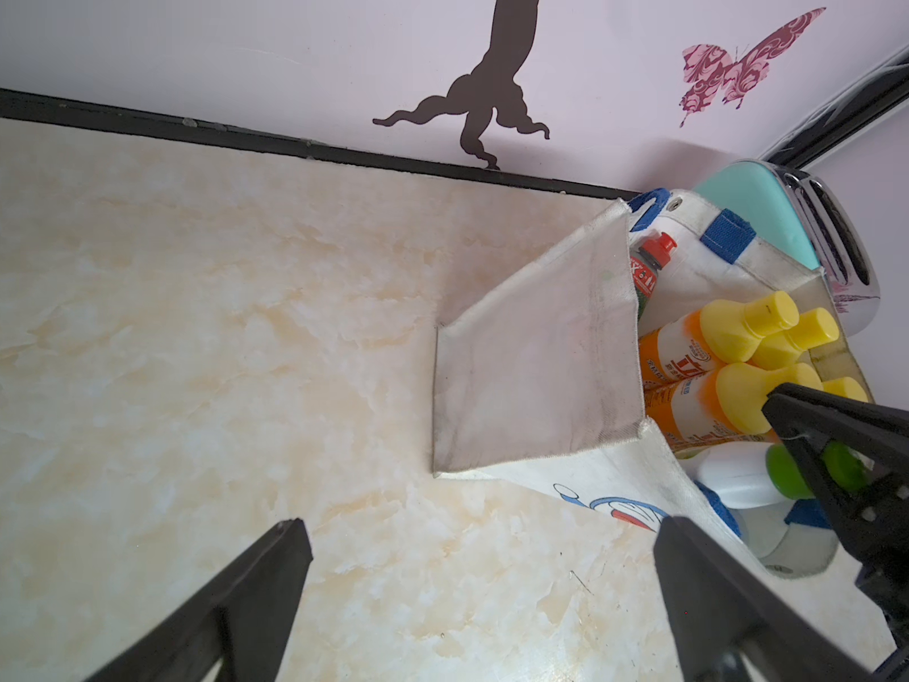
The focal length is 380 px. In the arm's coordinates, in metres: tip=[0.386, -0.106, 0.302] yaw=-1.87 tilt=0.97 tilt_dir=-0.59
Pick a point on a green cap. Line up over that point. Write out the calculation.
Green cap: at (844, 465)
Going straight down, the gripper lands at: (352, 528)
Gap right in the picture ~ 0.226 m
Gap up in the picture ~ 0.029 m
Picture right, in the arm's axes = (cos(yaw), sin(yaw)) = (cos(-1.87), sin(-1.87)) = (-0.295, -0.956)
Picture up, in the arm's axes = (-sin(yaw), cos(yaw)) = (0.956, -0.295)
Move = gap right * picture right + gap up * picture up = 0.226 * (-0.295, -0.956) + 0.029 * (0.956, -0.295) = (-0.039, -0.225) m
Target = tip + move = (0.386, -0.106) + (-0.039, -0.225) = (0.347, -0.331) m
Distance to move = sqrt((-0.039)**2 + (-0.225)**2) = 0.228 m
Already lined up (within 0.02 m)? 0.228 >= 0.02, so no
